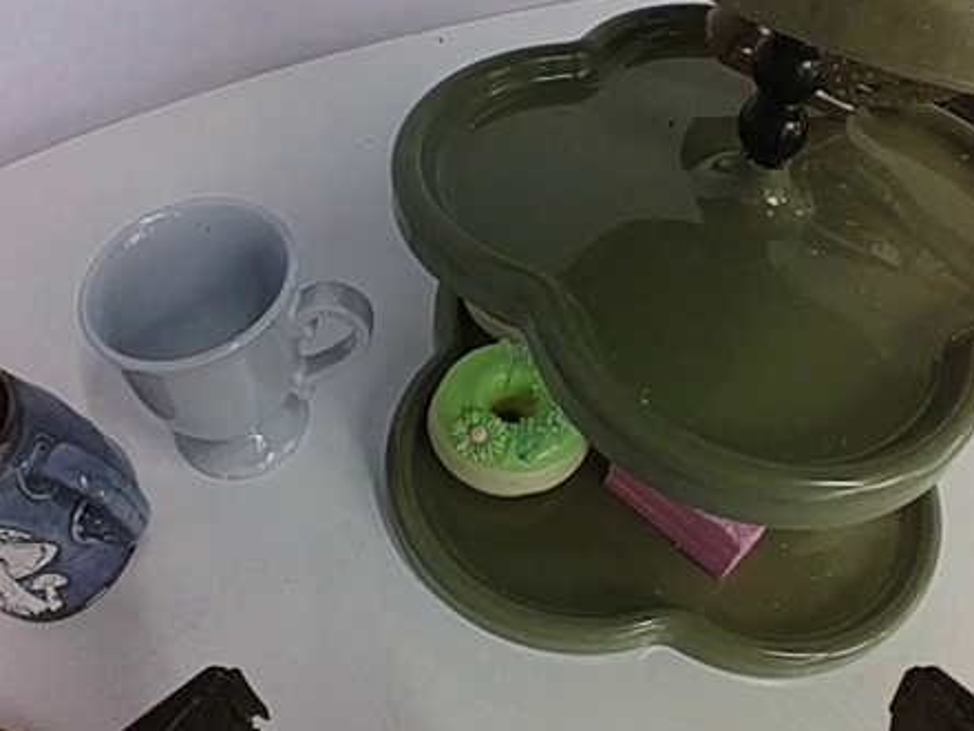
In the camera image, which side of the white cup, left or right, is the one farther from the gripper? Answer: left
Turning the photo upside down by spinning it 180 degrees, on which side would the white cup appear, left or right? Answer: right
